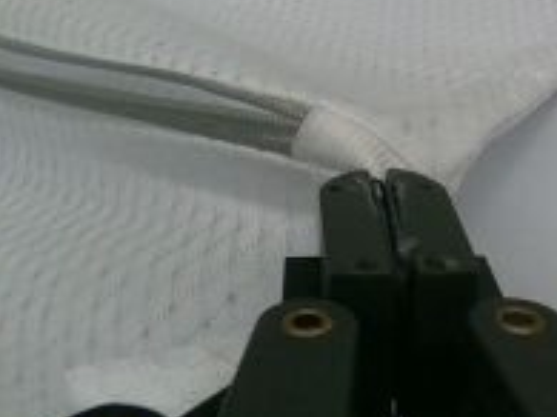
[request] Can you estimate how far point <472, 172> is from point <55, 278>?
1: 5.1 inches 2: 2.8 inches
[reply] 1
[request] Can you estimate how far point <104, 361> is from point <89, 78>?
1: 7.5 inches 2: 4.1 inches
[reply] 2
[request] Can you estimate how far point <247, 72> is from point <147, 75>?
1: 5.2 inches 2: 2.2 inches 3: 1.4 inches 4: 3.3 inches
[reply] 3
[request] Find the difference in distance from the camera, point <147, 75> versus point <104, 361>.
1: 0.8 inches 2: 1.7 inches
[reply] 2
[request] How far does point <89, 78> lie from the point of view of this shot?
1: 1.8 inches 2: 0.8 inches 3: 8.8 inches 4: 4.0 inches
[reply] 3
